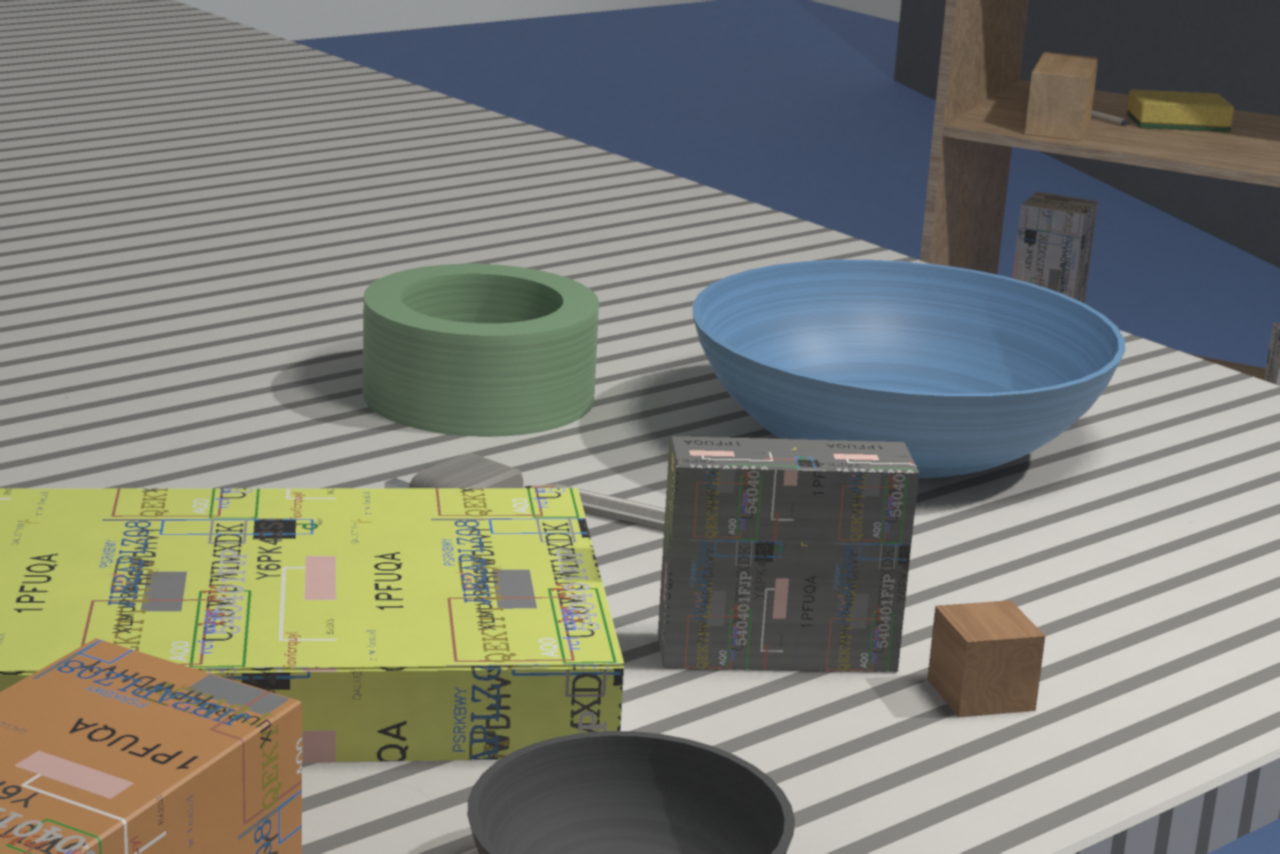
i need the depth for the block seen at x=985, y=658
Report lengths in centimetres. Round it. 77 cm.
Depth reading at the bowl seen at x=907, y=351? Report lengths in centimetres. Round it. 108 cm.
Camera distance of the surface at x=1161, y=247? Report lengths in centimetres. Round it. 444 cm.
